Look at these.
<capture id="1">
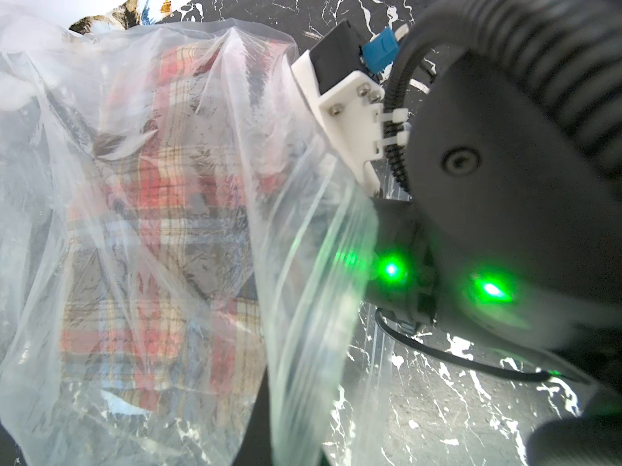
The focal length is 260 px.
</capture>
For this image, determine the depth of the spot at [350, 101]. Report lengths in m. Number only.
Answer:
0.153
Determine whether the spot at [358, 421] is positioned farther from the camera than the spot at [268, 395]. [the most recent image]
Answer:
yes
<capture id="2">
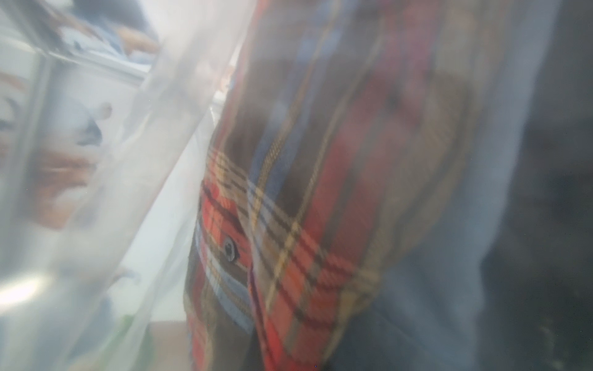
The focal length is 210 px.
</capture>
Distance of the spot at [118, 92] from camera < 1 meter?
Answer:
yes
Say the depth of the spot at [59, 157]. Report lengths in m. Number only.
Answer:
0.497
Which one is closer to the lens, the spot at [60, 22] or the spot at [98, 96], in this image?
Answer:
spot at [60, 22]
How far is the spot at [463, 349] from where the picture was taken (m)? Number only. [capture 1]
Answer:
0.258
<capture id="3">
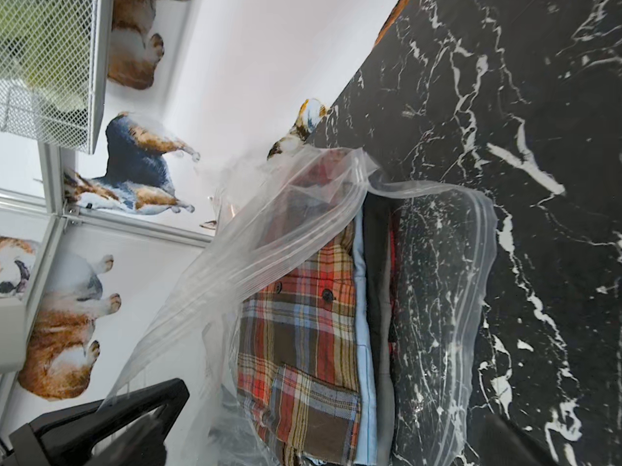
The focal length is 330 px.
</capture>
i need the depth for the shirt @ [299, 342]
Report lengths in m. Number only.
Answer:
0.330
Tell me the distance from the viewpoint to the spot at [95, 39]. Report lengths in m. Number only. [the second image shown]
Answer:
0.484
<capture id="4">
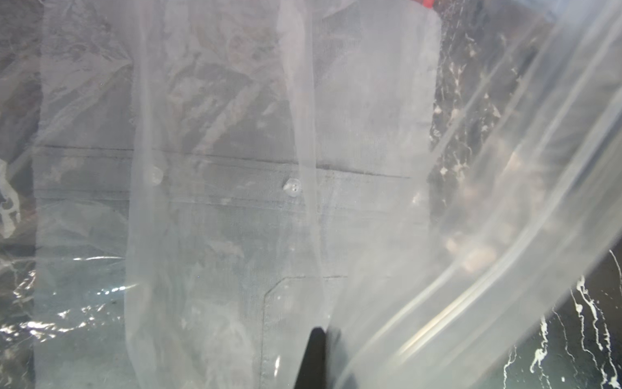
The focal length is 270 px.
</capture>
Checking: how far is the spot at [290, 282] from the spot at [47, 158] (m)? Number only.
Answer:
0.190
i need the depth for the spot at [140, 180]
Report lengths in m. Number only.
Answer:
0.207
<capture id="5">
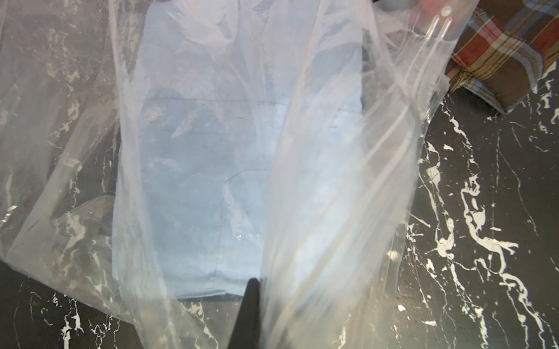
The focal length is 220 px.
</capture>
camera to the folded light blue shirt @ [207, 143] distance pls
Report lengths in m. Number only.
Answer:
0.210
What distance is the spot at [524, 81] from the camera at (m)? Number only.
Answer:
0.256
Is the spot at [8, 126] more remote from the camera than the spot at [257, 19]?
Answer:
yes
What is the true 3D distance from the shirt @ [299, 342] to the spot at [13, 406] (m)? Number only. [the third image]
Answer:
0.694
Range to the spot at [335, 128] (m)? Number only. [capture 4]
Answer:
0.217
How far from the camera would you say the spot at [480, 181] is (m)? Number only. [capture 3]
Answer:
0.288
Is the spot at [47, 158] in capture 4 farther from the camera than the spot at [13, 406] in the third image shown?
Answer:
no
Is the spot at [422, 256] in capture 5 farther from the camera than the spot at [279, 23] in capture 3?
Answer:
no
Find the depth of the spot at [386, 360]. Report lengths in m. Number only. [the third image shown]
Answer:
0.320
